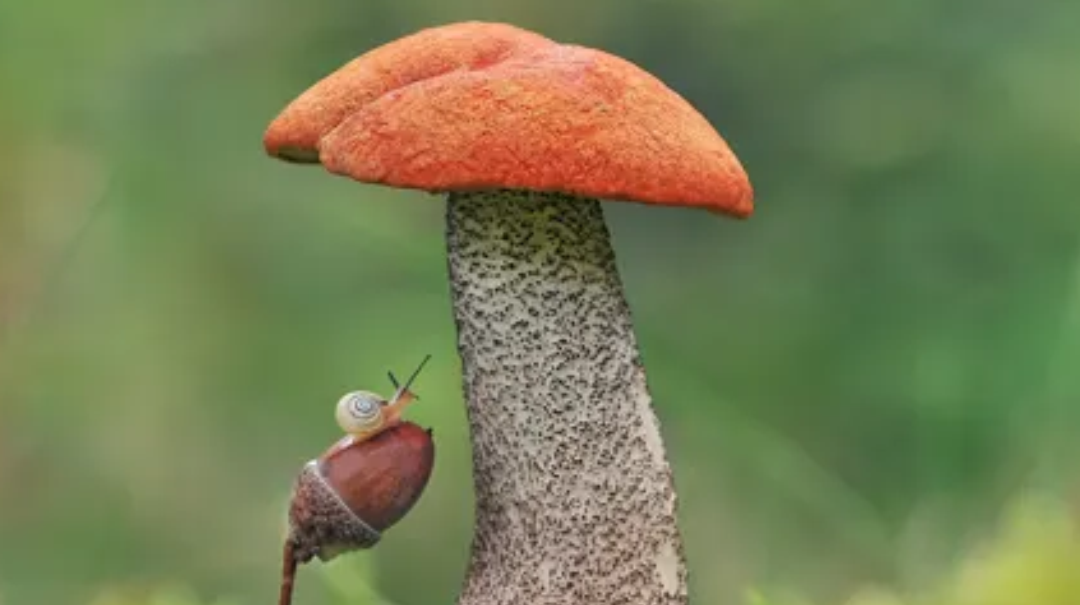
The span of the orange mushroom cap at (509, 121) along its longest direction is 7 centimetres.
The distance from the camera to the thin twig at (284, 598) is 47 centimetres.
